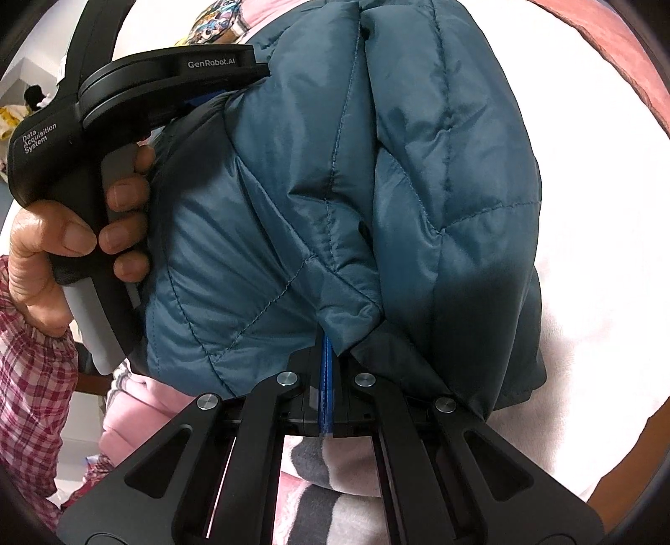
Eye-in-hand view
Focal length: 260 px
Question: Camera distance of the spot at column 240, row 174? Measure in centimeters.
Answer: About 10.6 cm

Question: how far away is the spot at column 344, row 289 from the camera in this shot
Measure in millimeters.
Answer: About 98 mm

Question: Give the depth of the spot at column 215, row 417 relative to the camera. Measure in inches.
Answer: About 2.4 in

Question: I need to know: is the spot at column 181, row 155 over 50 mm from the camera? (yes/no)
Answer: Yes

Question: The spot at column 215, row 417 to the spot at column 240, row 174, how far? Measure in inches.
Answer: About 3.9 in

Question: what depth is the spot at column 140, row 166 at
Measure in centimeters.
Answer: About 10.8 cm

